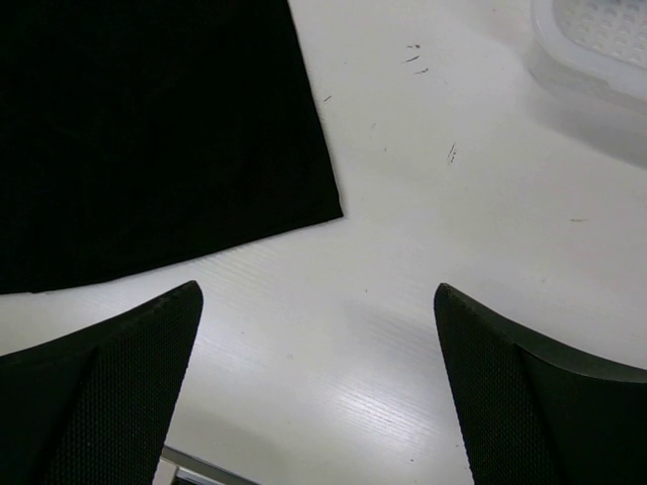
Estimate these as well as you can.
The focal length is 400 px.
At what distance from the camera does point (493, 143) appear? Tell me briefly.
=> The camera is 0.336 m from point (493, 143).
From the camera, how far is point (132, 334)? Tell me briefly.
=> Roughly 0.098 m from the viewpoint.
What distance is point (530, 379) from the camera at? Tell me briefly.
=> It's about 0.076 m away.
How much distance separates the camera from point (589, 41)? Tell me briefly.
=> I'd estimate 0.331 m.
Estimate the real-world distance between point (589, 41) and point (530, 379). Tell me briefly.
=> I get 0.367 m.
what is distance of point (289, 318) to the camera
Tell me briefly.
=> The camera is 0.347 m from point (289, 318).
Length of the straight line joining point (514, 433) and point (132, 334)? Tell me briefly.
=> Roughly 0.091 m.
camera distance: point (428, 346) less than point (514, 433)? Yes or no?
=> No.
